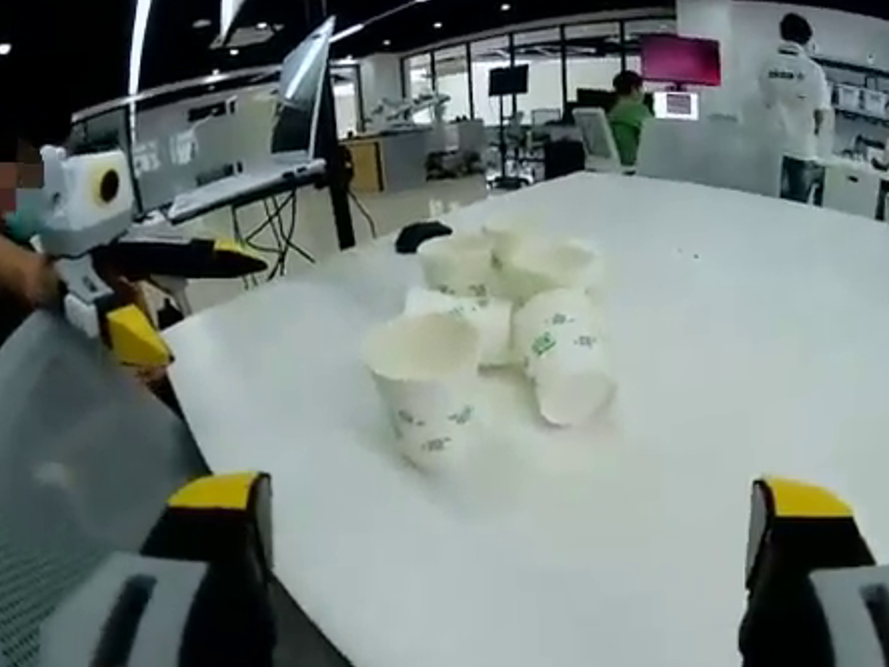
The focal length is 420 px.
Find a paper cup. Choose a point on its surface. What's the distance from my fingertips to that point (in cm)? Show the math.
Where the fingertips would meet: pixel (543, 448), depth ≈ 12.8 cm
Paper cup: pixel (421, 357), depth ≈ 25.6 cm
Ahead = object depth - fingertip depth = 25.6 - 12.8 = 12.8 cm
Right of the fingertips ≈ -6.5 cm
Down from the fingertips ≈ -0.5 cm
Straight-line distance = √(ahead² + right² + down²) = √(12.8² + (-6.5)² + (-0.5)²) = 14.4 cm
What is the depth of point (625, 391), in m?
0.319
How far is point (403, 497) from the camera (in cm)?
23.0
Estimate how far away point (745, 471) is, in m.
0.224
